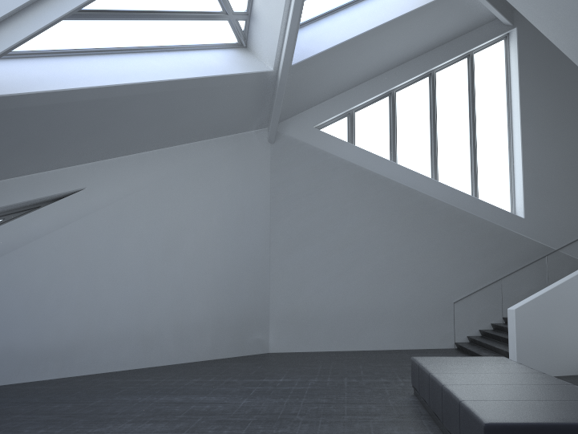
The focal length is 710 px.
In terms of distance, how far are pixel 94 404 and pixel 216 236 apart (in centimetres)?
735

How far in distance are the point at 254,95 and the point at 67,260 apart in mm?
6301

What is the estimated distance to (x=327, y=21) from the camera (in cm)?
1848

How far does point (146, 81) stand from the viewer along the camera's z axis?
14.2 m

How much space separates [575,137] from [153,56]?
13.2 m

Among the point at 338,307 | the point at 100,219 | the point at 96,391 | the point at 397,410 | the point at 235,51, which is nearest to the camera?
the point at 397,410

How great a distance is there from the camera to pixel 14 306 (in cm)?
1291

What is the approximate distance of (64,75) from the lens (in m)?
13.1

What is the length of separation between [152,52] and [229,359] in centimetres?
724

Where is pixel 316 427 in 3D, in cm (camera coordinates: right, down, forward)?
(33, 250, 853)

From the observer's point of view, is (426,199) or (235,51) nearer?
(235,51)

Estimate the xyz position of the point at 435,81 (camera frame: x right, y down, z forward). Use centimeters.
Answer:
(442, -408, 2111)

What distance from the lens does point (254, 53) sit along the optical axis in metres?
17.6

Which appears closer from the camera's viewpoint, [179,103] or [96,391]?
[96,391]

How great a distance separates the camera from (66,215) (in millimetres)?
13941

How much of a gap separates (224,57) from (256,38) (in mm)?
1057

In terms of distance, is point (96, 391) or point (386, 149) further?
point (386, 149)

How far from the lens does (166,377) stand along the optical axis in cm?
1359

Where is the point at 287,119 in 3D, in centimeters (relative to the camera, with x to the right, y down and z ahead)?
(-4, -266, 1947)

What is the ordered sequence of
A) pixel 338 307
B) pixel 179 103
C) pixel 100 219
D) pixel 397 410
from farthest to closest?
pixel 338 307 > pixel 179 103 > pixel 100 219 > pixel 397 410

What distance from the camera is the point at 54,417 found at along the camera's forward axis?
939 cm

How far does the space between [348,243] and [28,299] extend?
354 inches

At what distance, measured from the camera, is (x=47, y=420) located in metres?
9.17
